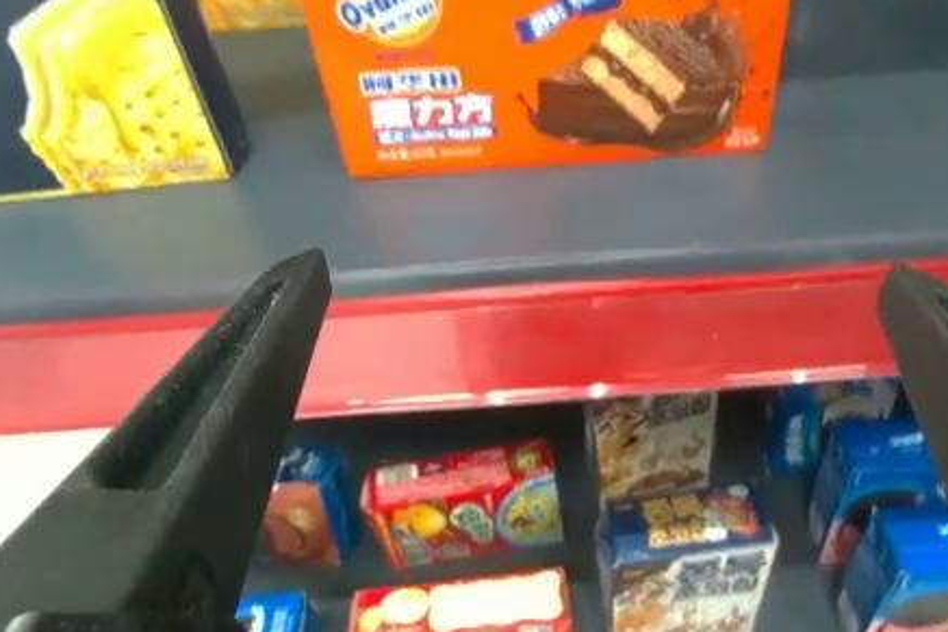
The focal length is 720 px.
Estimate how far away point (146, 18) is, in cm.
25.5
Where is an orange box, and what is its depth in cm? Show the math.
Location: (530, 44)
Edge pixels: (315, 51), (782, 51)
Apparent size = 782 - 315 = 467 px
True size ≈ 17.1 cm
Distance from the camera = focal length · true size / apparent size = 720 · 17.1 / 467 = 26.4 cm
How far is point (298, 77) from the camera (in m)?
0.373
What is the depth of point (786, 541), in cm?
57.8
